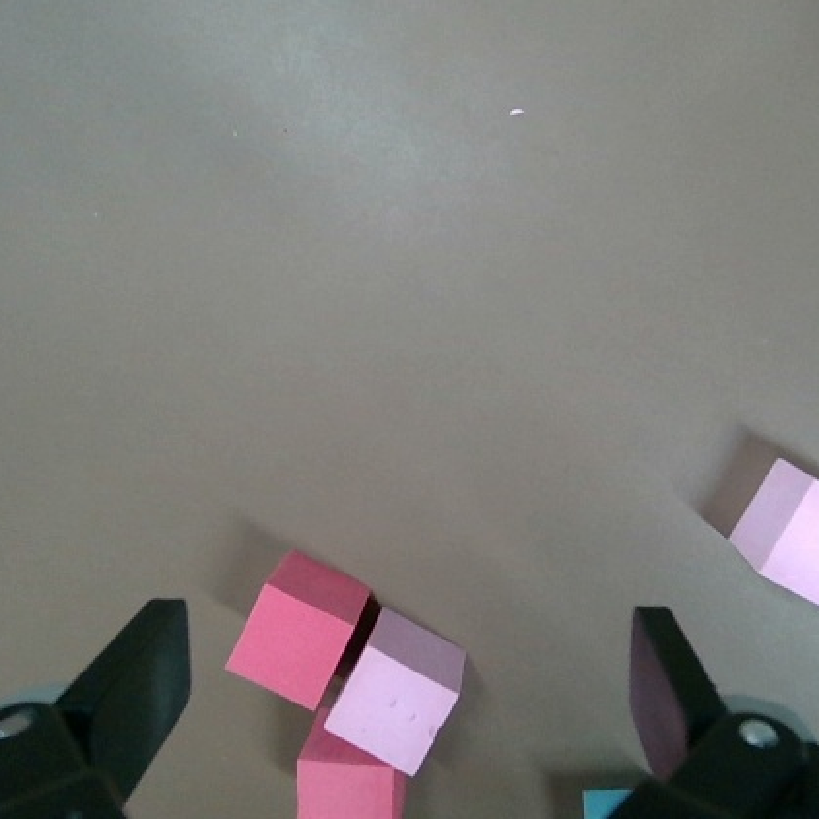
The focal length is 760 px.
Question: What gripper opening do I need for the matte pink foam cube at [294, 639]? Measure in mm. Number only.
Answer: 60

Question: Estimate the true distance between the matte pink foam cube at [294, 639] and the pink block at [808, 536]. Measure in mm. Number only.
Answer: 304

